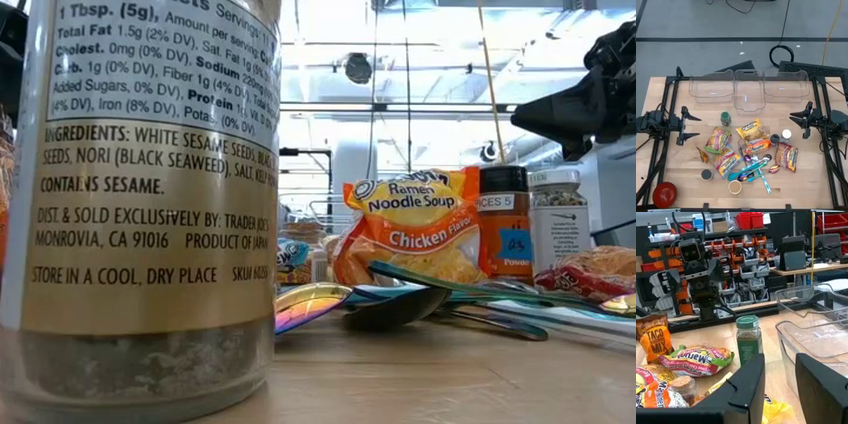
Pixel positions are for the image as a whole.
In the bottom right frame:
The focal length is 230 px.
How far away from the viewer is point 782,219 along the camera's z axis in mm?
4752

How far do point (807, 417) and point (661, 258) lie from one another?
2.752 metres

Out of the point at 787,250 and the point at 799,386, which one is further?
the point at 787,250

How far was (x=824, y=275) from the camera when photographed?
258.1 cm

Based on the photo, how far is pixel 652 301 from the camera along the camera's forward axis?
11.758ft

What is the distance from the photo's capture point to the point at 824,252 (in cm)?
273.4

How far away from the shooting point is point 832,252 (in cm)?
275.3

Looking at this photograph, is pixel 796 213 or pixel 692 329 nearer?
pixel 692 329

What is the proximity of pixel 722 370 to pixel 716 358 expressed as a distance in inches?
1.77

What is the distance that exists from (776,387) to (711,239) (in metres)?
2.126

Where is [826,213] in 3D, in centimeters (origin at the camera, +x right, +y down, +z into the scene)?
(188.1, -233.1, 490.0)

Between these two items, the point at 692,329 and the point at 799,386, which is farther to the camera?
the point at 692,329

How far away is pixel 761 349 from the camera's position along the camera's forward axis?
1.473 feet

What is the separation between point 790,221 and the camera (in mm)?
4790

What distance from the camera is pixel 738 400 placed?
6.1cm

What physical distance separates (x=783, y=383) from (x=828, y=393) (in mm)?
348

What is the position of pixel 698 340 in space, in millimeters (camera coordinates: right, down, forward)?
(-123, 65, 650)
